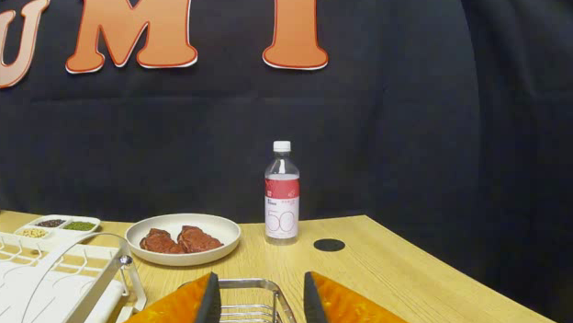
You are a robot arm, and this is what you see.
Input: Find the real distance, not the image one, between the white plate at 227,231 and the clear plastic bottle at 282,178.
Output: 152 millimeters
